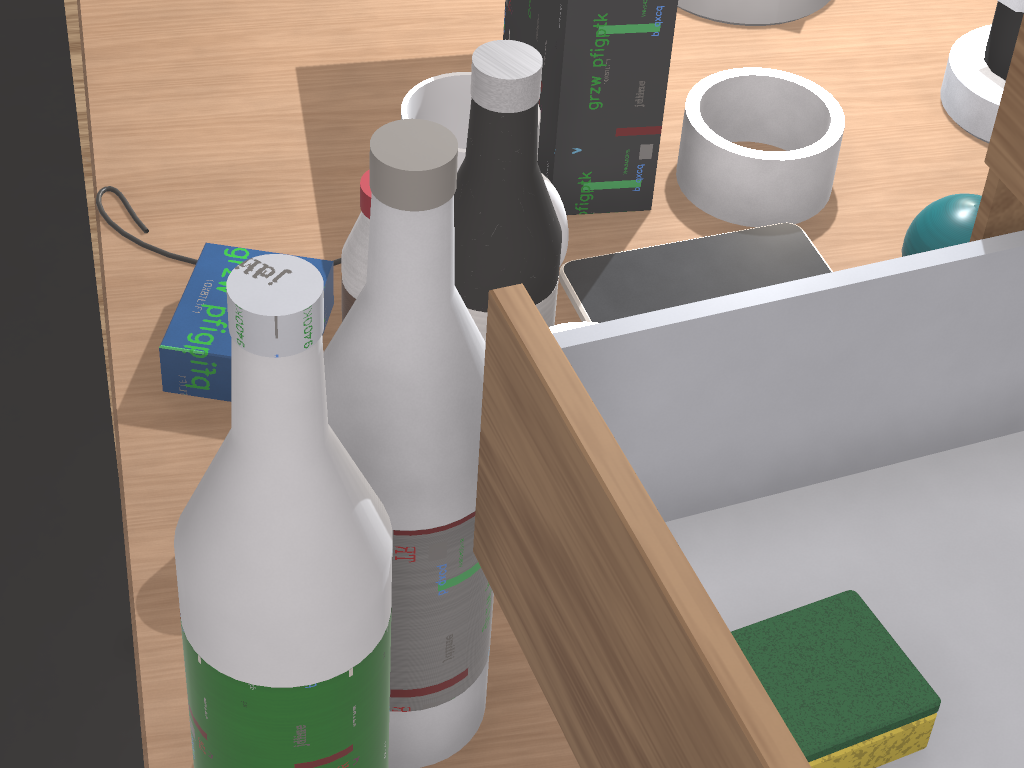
Operator: The point at (931, 113) is how far from the camera? I need it in mm.
Robot: 1233
Operator: The bottle at (284, 555) is how far from the camera? I need it in mm.
Robot: 656
Operator: The point at (803, 532) is how far from the camera? I need it in mm.
Robot: 757
Operator: The point at (952, 282) is how far from the camera? I need it in mm.
Robot: 726
Operator: The point at (672, 78) is how far from the camera? I need it in mm.
Robot: 1245
Operator: The point at (561, 145) is how far from the camera? I need it in mm.
Robot: 1101
Operator: I need to know which is nearer the camera, the point at (582, 723) or the point at (975, 531).
Robot: point at (582, 723)
Operator: need distance the point at (561, 145) to the bottle at (284, 555)
I need it in mm.
Robot: 495
